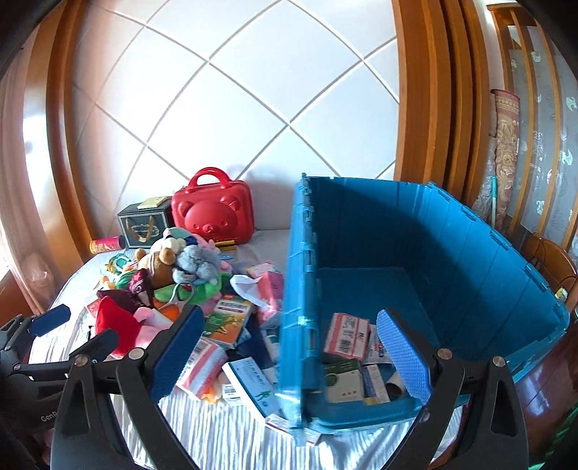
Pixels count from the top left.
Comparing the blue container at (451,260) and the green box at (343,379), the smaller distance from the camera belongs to the green box.
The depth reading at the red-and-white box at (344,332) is 0.442 meters.
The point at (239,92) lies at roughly 0.671 meters from the camera.
